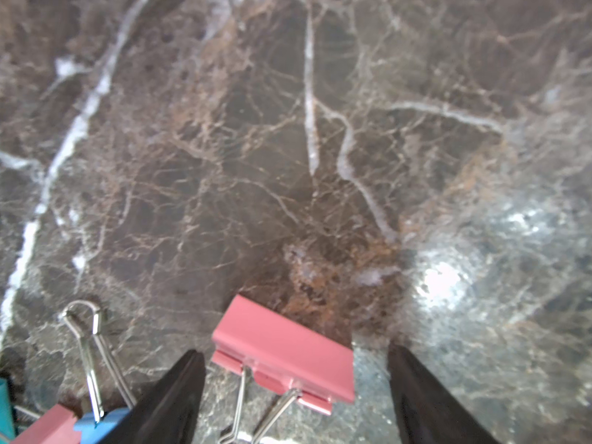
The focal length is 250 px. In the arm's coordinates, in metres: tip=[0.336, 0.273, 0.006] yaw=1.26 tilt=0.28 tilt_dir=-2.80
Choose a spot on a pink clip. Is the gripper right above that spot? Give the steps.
Pink clip: at (279, 333)
Where the gripper would land: (294, 364)
Error right in the image ≈ -0.005 m
Error up in the image ≈ 0.012 m
Image right, in the arm's axes = (cos(yaw), sin(yaw)) = (cos(1.26), sin(1.26)) = (0.306, 0.952)
Image up, in the arm's axes = (-sin(yaw), cos(yaw)) = (-0.952, 0.306)
Move = error right × image right + error up × image up = -0.005 × (0.306, 0.952) + 0.012 × (-0.952, 0.306) = (-0.013, -0.001) m
Goal = tip + move = (0.336, 0.273) + (-0.013, -0.001) = (0.323, 0.272) m
Distance to move = √((-0.013)² + (-0.001)²) = 0.013 m
Lined up (within 0.02 m)? 0.013 < 0.02, so yes
